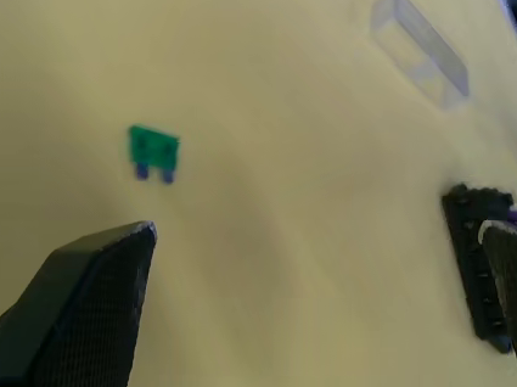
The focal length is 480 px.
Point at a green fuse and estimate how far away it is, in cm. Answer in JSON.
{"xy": [153, 149], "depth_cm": 17.3}
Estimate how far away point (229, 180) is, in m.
0.193
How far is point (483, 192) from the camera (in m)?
0.297
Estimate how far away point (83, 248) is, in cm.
7.5
